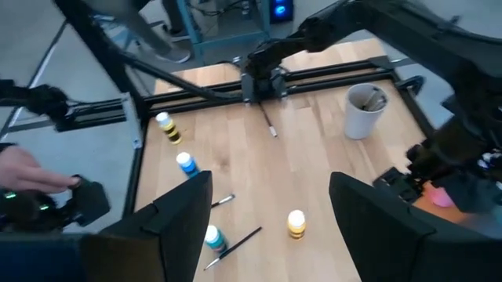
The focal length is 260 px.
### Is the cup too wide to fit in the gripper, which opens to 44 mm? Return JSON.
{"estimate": true}

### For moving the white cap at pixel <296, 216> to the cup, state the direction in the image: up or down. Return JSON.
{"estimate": "up"}

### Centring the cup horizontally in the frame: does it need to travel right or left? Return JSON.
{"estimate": "left"}

